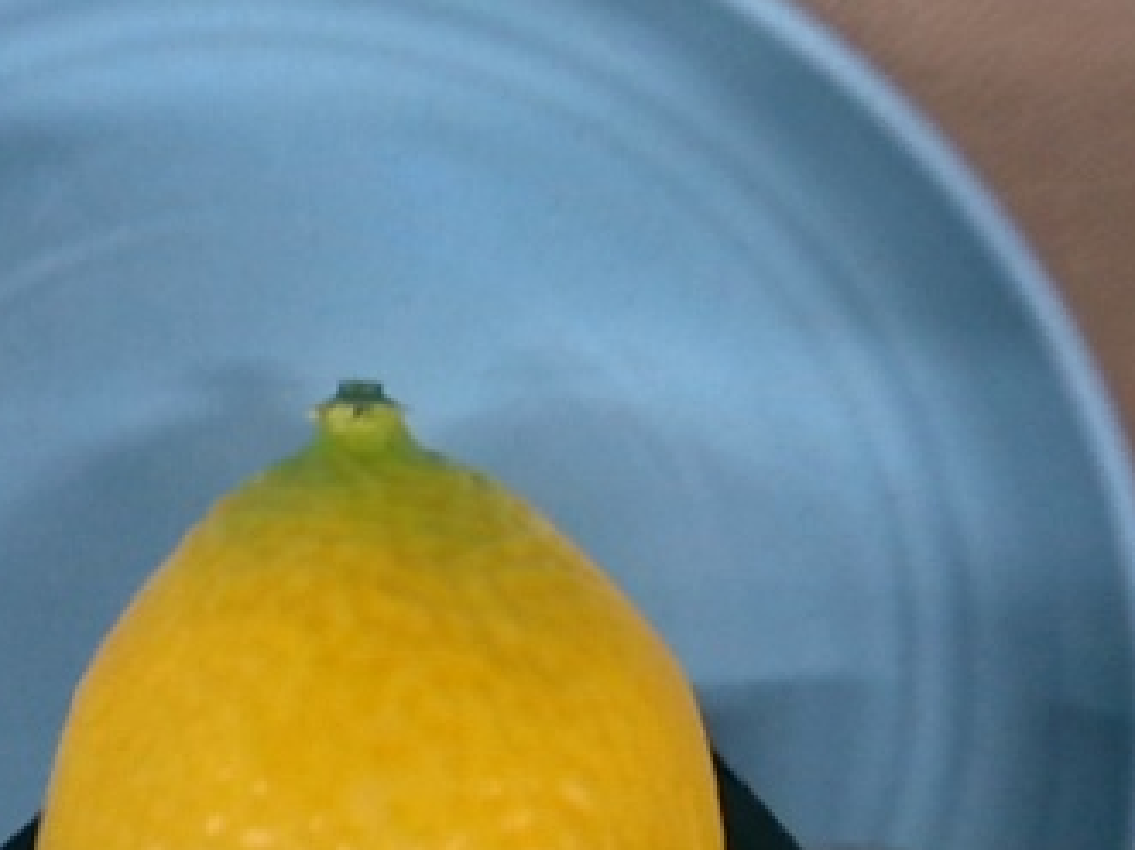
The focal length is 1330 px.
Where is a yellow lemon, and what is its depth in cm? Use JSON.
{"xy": [382, 762], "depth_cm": 9.4}
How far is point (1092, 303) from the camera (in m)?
0.16
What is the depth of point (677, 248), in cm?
14.3
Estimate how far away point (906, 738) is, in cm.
15.3
